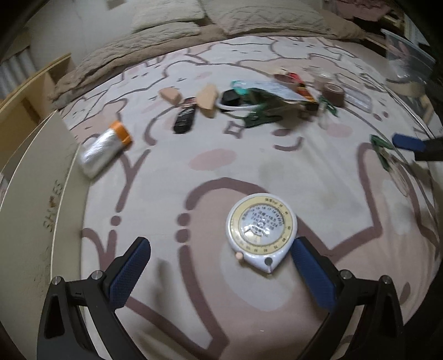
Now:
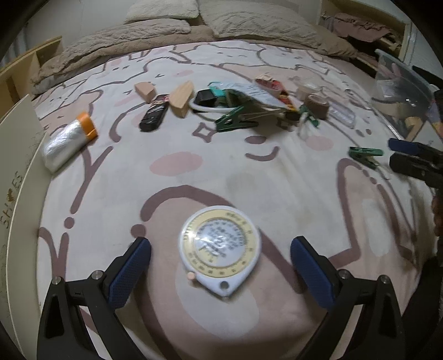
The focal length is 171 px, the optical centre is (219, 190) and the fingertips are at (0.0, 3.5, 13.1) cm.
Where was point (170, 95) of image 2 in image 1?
[197, 98]
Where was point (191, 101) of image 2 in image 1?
[217, 101]
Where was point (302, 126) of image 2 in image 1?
[322, 116]
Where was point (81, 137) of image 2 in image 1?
[117, 143]
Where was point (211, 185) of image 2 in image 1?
[247, 176]
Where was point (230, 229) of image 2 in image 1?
[270, 212]
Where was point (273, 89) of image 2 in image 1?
[291, 83]
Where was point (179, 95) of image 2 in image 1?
[205, 97]
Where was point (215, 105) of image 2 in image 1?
[240, 104]
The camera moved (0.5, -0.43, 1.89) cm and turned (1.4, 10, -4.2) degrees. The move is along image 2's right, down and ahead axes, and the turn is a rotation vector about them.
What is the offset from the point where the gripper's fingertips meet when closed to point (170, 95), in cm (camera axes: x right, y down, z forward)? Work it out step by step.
Same point in image 1: (197, 98)
Lens distortion: too large to triangulate
Depth ≈ 20.3 cm
Right of the camera ≈ -6.8 cm
Down from the camera ≈ -13.0 cm
From the fingertips = (right, down, depth) - fingertips = (-6.8, -13.0, 20.3) - (0.0, 3.5, 13.1) = (-6.8, -16.5, 7.2) cm
Between the fingers? no
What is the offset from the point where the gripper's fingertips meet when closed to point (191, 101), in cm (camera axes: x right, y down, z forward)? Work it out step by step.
Same point in image 1: (217, 101)
Lens distortion: too large to triangulate
Depth ≈ 19.9 cm
Right of the camera ≈ -3.7 cm
Down from the camera ≈ -11.6 cm
From the fingertips = (right, down, depth) - fingertips = (-3.7, -11.6, 19.9) - (0.0, 3.5, 13.1) = (-3.7, -15.1, 6.8) cm
Between the fingers? no
